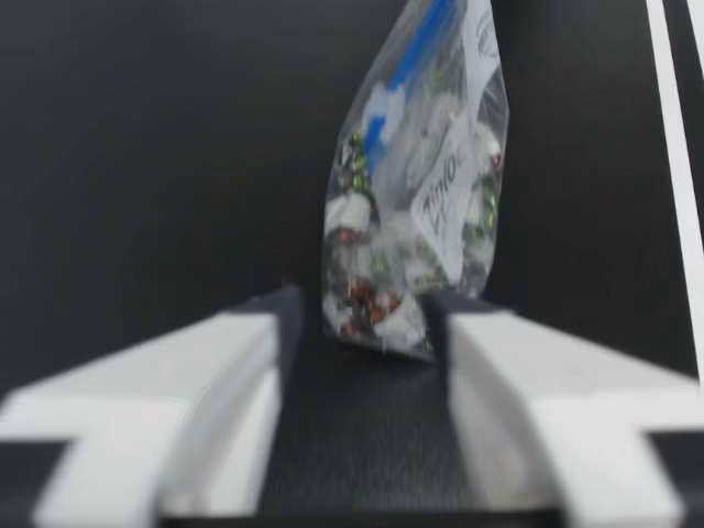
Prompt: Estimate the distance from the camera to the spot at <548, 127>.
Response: 38.5 centimetres.

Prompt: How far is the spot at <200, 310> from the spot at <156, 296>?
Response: 2.2 centimetres.

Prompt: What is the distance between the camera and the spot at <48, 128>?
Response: 36.7 centimetres.

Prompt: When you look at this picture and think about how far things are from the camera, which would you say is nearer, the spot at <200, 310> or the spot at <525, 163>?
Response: The spot at <200, 310>.

